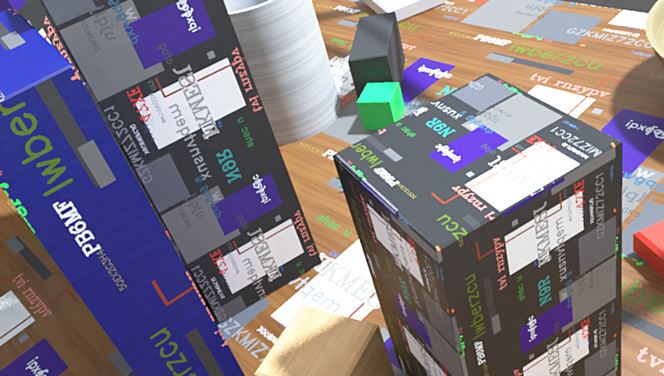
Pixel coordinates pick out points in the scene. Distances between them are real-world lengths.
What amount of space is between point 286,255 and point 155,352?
0.102 metres

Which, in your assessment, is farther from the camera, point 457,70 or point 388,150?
point 457,70

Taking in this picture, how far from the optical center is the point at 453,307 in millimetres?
210

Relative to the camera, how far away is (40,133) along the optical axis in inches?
8.94

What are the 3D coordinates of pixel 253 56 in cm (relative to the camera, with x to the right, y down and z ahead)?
(-5.2, -8.7, 45.1)

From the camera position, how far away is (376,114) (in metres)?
0.470

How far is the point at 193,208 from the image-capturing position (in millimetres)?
331

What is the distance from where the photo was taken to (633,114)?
1.377 ft

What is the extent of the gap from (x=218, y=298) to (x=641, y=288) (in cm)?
21.1

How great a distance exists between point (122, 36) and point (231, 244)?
12.2 centimetres

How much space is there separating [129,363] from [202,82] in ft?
0.411

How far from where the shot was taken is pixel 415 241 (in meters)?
0.207

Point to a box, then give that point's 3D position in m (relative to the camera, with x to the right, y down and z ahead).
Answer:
(492,235), at (0.048, 0.014, 0.203)

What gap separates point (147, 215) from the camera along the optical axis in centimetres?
26.2

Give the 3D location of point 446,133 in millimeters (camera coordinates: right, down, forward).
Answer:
(40, -19, 236)

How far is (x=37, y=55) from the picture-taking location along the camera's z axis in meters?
0.239

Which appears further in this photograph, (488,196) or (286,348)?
(286,348)

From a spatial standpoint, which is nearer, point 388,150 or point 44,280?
point 388,150
